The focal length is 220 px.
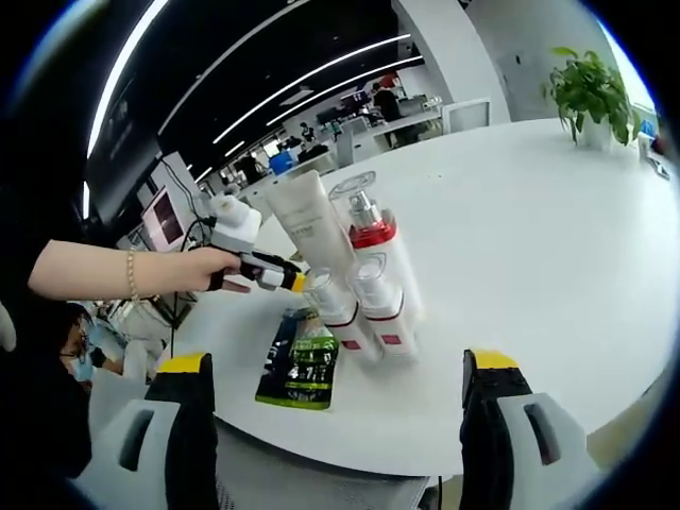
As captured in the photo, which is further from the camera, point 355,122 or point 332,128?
point 332,128

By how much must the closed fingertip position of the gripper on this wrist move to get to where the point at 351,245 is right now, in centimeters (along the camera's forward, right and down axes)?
(7.3, 0.1, -6.4)

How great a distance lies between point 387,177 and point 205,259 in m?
0.612

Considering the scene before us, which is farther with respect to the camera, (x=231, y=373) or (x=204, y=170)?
(x=204, y=170)

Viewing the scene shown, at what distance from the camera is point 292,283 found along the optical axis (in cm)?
33.0

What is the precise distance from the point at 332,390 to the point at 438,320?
138 mm

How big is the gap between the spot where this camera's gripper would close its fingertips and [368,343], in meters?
0.068

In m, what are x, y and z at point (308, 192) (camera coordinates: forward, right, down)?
(0.178, -0.023, -0.052)

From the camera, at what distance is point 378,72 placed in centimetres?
418.7

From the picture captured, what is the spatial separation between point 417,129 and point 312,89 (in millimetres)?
3283

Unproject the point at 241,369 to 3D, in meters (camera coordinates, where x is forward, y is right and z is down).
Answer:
(0.290, -0.145, 0.173)

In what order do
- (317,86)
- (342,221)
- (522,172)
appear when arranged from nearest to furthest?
(342,221), (522,172), (317,86)

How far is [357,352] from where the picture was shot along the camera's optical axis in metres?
0.196

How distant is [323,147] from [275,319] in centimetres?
257.7

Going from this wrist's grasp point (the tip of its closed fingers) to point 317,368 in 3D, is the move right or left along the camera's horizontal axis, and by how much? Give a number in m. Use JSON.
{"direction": "left", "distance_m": 0.035}

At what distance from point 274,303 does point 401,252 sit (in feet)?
0.956

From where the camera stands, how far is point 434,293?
0.837 ft

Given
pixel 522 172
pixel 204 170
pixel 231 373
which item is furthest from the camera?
pixel 204 170

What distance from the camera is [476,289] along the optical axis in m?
0.225

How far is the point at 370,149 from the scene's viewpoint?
221.4cm

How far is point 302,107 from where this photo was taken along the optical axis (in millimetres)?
4741

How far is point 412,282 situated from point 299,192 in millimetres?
130

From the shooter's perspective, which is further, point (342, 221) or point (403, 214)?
point (403, 214)

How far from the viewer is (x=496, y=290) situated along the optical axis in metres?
0.208

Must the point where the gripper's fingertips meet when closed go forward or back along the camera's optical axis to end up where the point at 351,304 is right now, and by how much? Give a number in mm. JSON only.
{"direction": "forward", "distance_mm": 47}

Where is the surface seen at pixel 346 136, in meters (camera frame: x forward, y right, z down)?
(2.087, 0.102, -1.231)

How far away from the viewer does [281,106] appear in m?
4.584
